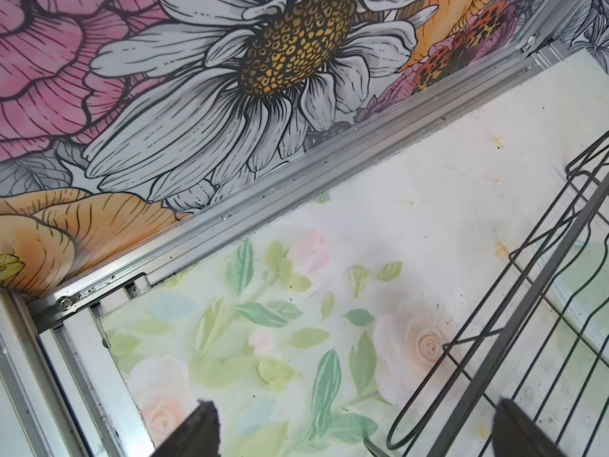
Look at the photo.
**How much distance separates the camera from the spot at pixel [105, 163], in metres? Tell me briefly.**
From the lens, the spot at pixel [105, 163] is about 0.271 m away.

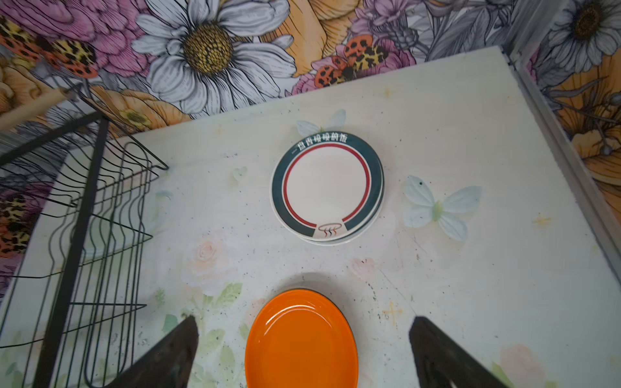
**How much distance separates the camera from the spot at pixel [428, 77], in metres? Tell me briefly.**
From the lens, the spot at pixel [428, 77] is about 0.413 m away.

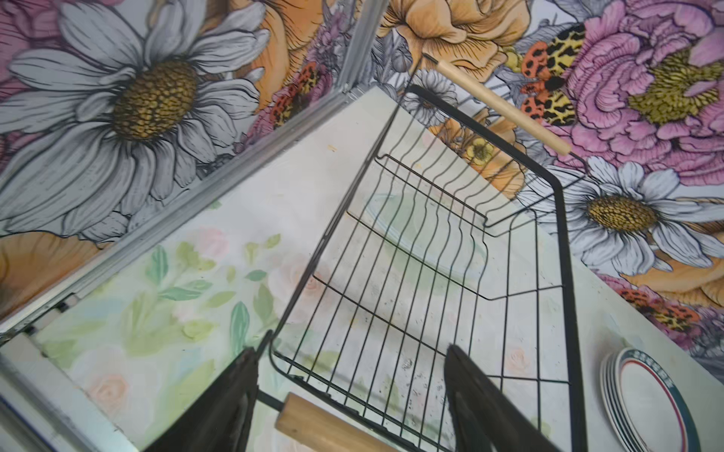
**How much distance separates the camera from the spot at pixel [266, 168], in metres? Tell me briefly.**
From the lens, the spot at pixel [266, 168] is about 0.439 m away.

